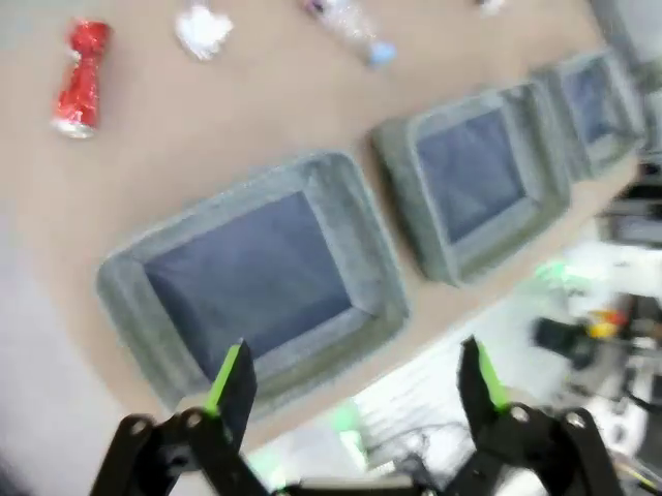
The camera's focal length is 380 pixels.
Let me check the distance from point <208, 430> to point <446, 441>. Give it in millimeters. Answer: 818 millimeters.
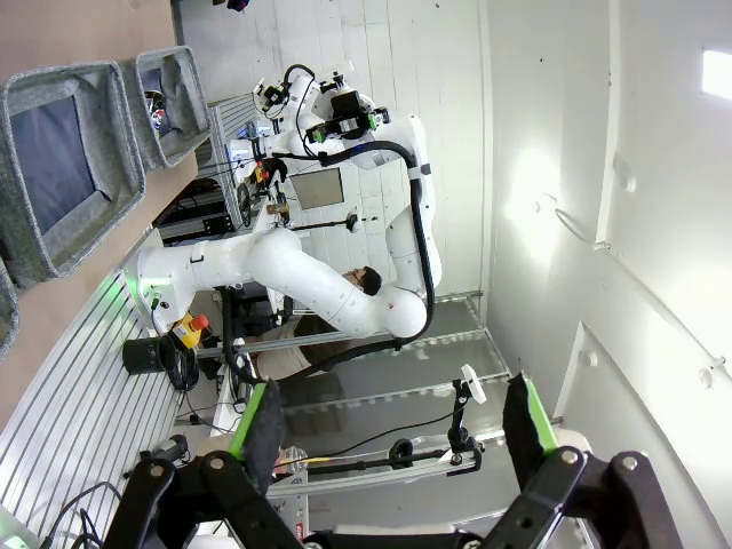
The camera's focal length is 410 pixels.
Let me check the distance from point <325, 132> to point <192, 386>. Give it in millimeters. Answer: 803 millimeters.
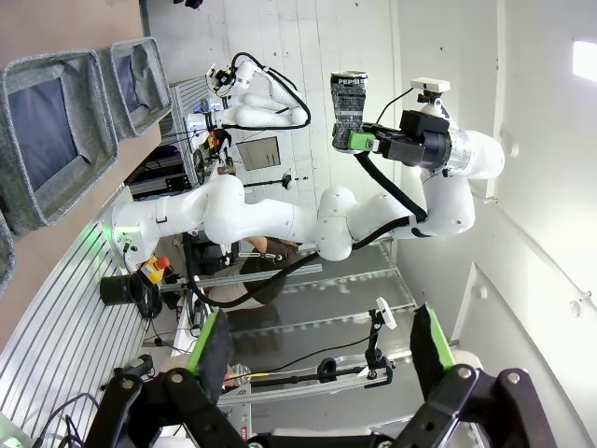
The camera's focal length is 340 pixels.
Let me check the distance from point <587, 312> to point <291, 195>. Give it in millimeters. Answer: 3481 millimeters.
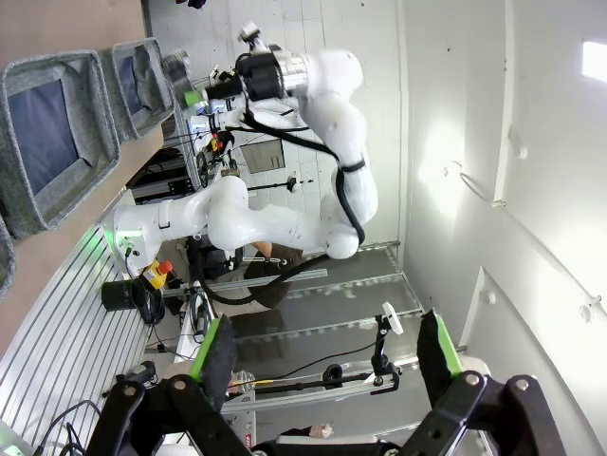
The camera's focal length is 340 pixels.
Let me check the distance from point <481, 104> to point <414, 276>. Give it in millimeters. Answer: 2320 millimeters.
